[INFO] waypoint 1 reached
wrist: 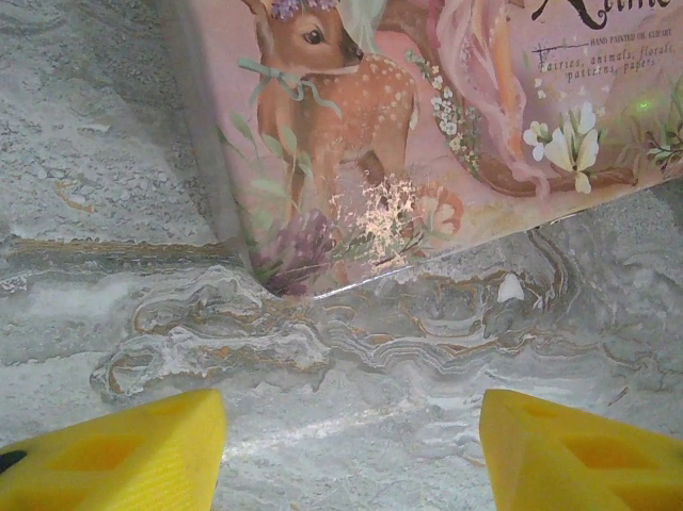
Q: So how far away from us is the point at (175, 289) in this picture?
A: 0.180 metres
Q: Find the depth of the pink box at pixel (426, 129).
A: 0.124 metres
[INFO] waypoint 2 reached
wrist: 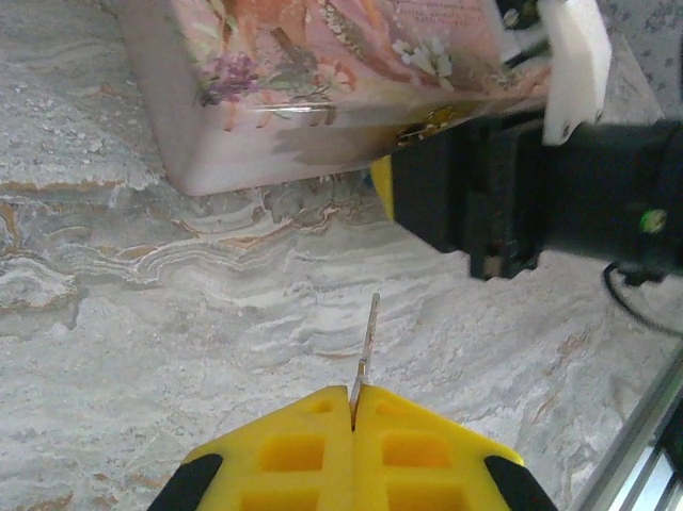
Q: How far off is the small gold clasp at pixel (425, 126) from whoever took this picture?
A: 0.219 metres
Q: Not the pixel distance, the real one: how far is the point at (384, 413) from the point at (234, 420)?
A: 0.145 metres
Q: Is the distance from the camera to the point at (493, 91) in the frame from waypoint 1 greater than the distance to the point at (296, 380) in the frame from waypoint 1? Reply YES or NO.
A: NO
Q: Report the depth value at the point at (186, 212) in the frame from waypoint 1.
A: 0.179 metres
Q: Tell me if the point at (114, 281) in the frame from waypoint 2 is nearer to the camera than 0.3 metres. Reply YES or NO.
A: YES
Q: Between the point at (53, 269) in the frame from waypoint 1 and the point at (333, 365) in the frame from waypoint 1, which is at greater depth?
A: The point at (333, 365) in the frame from waypoint 1
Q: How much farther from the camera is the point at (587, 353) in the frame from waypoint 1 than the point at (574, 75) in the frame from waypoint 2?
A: 0.139 metres
